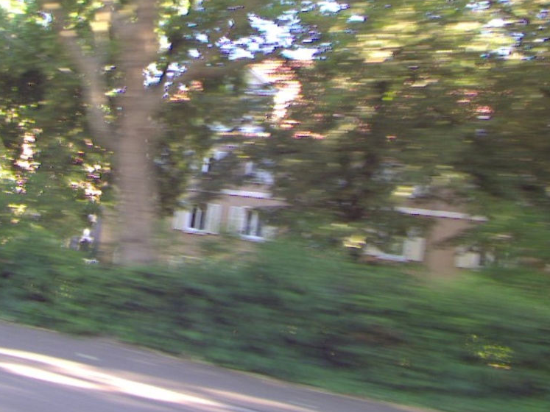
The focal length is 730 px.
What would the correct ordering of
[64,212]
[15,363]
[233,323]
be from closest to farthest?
[15,363]
[233,323]
[64,212]

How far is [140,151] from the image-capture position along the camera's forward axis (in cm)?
1094

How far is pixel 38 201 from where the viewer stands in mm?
12040

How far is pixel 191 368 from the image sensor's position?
920 centimetres

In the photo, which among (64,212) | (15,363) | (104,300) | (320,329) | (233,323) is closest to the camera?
(15,363)

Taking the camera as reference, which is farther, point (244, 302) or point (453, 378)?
point (244, 302)

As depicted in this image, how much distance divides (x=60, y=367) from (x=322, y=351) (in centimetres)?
348

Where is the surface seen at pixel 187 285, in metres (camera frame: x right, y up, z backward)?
(-1.18, -1.03, -9.60)

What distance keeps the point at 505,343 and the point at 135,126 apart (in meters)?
5.82

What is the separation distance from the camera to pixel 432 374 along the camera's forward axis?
28.3ft

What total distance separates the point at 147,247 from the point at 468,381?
4.86m

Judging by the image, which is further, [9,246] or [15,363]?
[9,246]

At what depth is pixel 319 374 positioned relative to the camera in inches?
364

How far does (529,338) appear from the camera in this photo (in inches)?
329

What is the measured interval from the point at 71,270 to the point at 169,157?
19197 mm

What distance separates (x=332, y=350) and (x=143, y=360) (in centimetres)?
246

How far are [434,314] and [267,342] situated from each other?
2152mm

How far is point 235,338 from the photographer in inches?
373

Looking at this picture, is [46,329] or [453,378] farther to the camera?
[46,329]

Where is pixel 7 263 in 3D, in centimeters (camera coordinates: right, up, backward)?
(-420, -86, -1094)

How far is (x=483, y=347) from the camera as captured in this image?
27.7 ft

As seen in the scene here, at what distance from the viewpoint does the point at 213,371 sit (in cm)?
917

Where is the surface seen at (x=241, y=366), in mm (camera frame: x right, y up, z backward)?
(-440, -2000, -9320)
